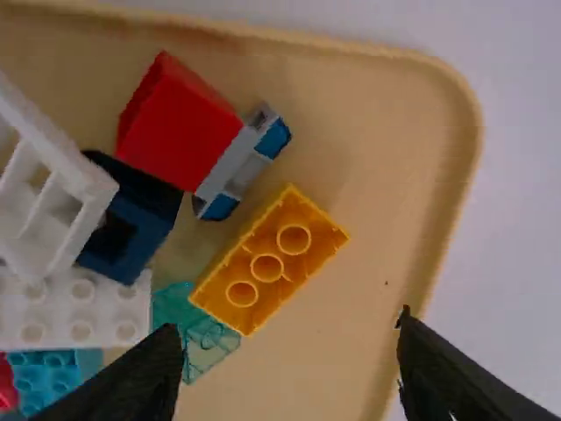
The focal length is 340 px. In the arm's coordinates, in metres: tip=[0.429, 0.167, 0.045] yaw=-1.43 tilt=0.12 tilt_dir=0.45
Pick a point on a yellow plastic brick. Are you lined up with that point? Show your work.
Yellow plastic brick: at (289, 240)
Where the gripper would land: (293, 261)
Error right in the image ≈ -0.002 m
Error up in the image ≈ 0.009 m
Image right, in the arm's axes = (cos(yaw), sin(yaw)) = (cos(-1.43), sin(-1.43)) = (0.140, -0.990)
Image up, in the arm's axes = (-sin(yaw), cos(yaw)) = (0.990, 0.140)
Move = error right × image right + error up × image up = -0.002 × (0.140, -0.990) + 0.009 × (0.990, 0.140) = (0.009, 0.003) m
Goal = tip + move = (0.429, 0.167) + (0.009, 0.003) = (0.438, 0.170) m
Distance to move = √(0.009² + 0.003²) = 0.009 m
Lined up (within 0.02 m)? 0.009 < 0.02, so yes
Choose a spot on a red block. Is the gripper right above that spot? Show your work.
Red block: at (178, 124)
Where the gripper would land: (293, 261)
Error right in the image ≈ -0.038 m
Error up in the image ≈ 0.054 m
Image right, in the arm's axes = (cos(yaw), sin(yaw)) = (cos(-1.43), sin(-1.43)) = (0.140, -0.990)
Image up, in the arm's axes = (-sin(yaw), cos(yaw)) = (0.990, 0.140)
Move = error right × image right + error up × image up = -0.038 × (0.140, -0.990) + 0.054 × (0.990, 0.140) = (0.048, 0.045) m
Goal = tip + move = (0.429, 0.167) + (0.048, 0.045) = (0.477, 0.212) m
Distance to move = √(0.048² + 0.045²) = 0.066 m
Lined up (within 0.02 m)? 0.066 ≥ 0.02, so no
